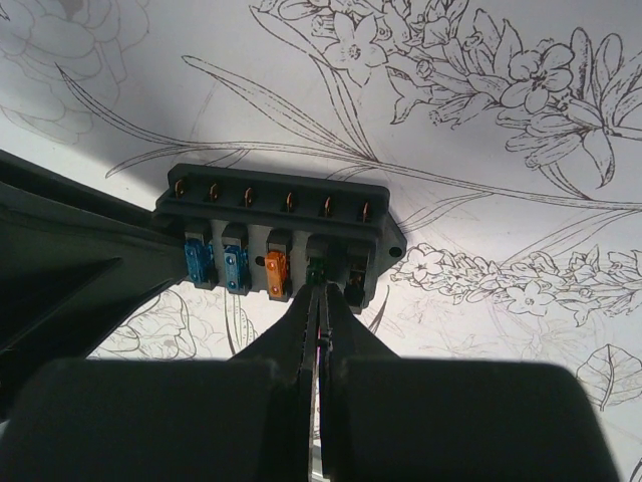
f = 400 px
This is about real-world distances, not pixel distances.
the spot at (199, 322) distance from the spot at (35, 351) ... 11.1 centimeters
the spot at (229, 130) distance from the spot at (354, 74) ... 5.5 centimeters
the spot at (138, 27) distance from the spot at (389, 382) ... 16.1 centimeters
